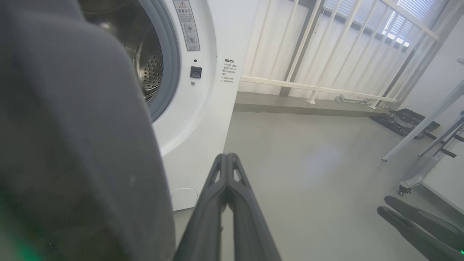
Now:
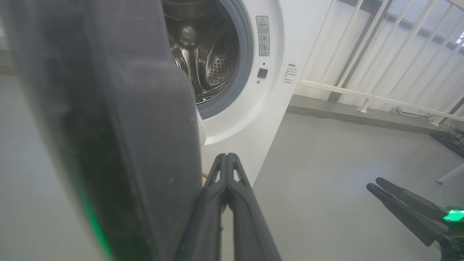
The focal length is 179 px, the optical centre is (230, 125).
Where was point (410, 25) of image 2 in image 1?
[344, 18]
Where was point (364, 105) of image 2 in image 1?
[312, 97]
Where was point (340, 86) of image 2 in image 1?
[289, 80]
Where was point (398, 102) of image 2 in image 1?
[340, 91]
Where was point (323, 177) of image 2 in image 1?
[283, 174]
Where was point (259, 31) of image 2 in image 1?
[180, 20]
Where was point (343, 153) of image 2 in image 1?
[298, 146]
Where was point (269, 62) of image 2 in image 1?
[201, 58]
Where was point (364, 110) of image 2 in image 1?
[313, 101]
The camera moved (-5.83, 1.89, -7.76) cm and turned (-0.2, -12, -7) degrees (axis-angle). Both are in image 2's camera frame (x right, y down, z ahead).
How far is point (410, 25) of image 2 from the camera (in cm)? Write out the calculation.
In image 1: (344, 18)
Lens distortion: too large to triangulate
Depth by eye ≈ 110.4 cm
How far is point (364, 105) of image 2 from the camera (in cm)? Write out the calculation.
In image 1: (312, 97)
Lens distortion: small
With the camera's turn undone = (312, 97) rotated by (0.2, 12, 7) degrees = (366, 107)
Shift in x = 366 − 364 = 2 px, too small to triangulate
Depth by eye ≈ 146.6 cm
